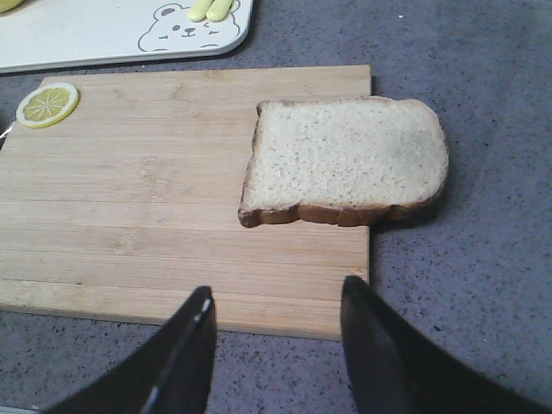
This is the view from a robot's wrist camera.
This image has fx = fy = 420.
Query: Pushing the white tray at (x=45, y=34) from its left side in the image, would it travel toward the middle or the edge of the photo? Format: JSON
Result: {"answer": "the middle"}
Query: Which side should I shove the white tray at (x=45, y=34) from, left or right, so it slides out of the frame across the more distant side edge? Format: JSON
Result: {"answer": "left"}
